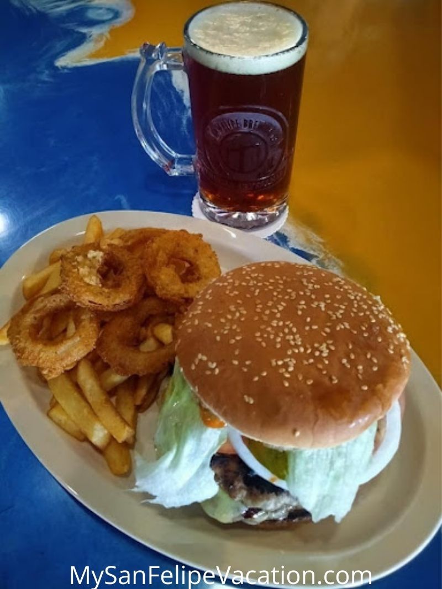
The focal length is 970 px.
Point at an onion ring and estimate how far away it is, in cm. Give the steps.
Location: (46, 348)
Edges: (9, 338), (98, 332)
Apparent size = √((98 - 9)² + (338 - 332)²) = 89 px
Actual size ≈ 5.3 cm
Distance = focal length · actual size / apparent size = 970 · 5.3 / 89 = 57.8 cm
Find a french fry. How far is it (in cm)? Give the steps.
Location: (102, 403)
Edges: (78, 362), (125, 440)
Apparent size = √((125 - 78)² + (440 - 362)²) = 91 px
Actual size ≈ 5.3 cm
Distance = focal length · actual size / apparent size = 970 · 5.3 / 91 = 56.5 cm
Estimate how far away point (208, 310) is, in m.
0.536
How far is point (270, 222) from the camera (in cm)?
70.7
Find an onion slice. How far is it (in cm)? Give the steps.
Location: (372, 465)
Edges: (243, 460), (398, 442)
Apparent size = √((398 - 243)² + (460 - 442)²) = 156 px
Actual size ≈ 8.8 cm
Distance = focal length · actual size / apparent size = 970 · 8.8 / 156 = 54.7 cm
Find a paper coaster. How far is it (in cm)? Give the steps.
Location: (253, 231)
Edges: (192, 209), (280, 228)
Apparent size = √((280 - 192)² + (228 - 209)²) = 90 px
Actual size ≈ 6.6 cm
Distance = focal length · actual size / apparent size = 970 · 6.6 / 90 = 71.1 cm
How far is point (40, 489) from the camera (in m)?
0.556
